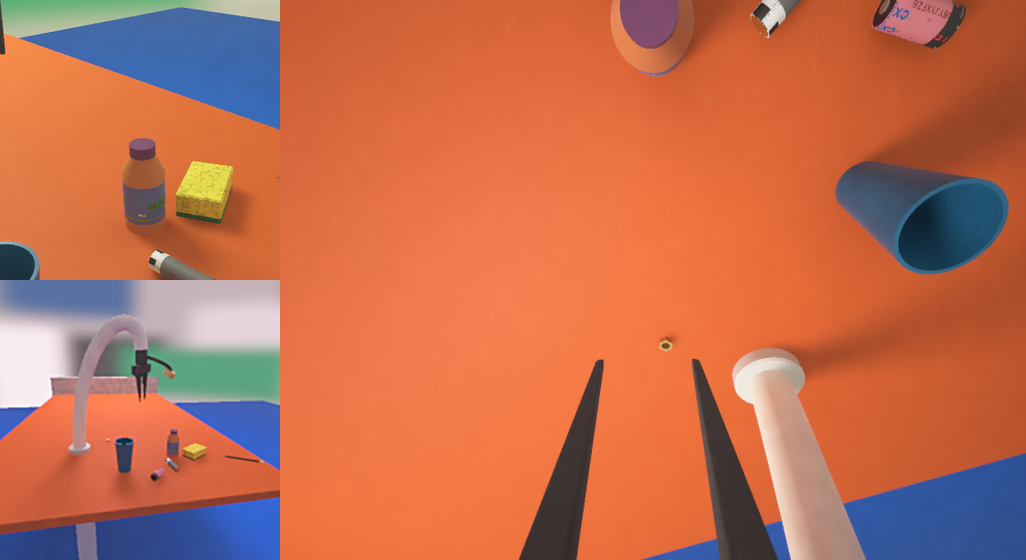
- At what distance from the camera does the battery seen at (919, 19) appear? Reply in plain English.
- The depth is 0.224 m.
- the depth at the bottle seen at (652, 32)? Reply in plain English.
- About 0.168 m.
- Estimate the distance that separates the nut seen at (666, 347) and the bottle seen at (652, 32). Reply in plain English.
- Estimated: 0.328 m.
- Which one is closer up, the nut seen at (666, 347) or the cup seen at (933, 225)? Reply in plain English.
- the cup
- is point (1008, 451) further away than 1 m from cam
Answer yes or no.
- No
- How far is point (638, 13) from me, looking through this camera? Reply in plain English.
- 0.164 m, roughly.
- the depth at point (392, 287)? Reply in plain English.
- Roughly 0.392 m.
